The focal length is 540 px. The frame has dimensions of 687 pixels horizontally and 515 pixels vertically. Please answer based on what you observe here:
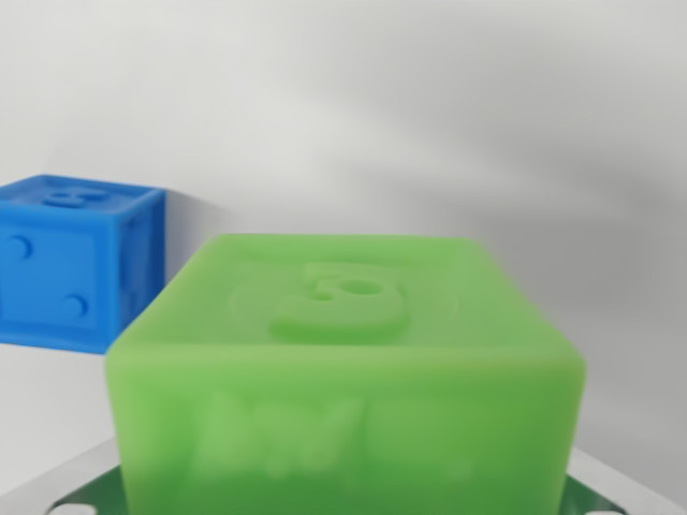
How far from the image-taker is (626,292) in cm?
24.8

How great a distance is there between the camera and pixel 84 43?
22.0cm

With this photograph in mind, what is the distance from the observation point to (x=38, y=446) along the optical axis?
0.274m

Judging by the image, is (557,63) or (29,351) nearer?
(557,63)

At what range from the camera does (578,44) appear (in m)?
0.218

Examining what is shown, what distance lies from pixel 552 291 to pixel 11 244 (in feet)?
0.717

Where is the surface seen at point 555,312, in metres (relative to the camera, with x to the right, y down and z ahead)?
(0.093, 0.025, 0.250)

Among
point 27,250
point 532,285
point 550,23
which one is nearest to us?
point 27,250

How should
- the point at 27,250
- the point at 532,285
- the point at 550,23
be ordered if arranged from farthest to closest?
the point at 532,285 → the point at 550,23 → the point at 27,250

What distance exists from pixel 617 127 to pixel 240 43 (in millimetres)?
158

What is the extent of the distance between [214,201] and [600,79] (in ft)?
0.552

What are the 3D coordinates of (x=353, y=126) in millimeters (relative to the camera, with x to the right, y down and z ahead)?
(1, -56, 228)

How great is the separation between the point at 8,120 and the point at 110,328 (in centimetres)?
10.4

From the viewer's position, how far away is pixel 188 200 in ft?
0.779

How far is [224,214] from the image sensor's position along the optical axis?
0.239 metres

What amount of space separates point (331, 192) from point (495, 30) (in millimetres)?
92

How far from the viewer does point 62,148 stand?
0.761 ft

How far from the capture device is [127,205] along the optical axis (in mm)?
209

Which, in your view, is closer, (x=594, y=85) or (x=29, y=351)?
(x=594, y=85)

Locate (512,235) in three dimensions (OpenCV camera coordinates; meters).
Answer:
(0.071, -0.011, 0.240)

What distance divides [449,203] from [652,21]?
0.105 meters

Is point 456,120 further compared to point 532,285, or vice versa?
point 532,285

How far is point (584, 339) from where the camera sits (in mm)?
254
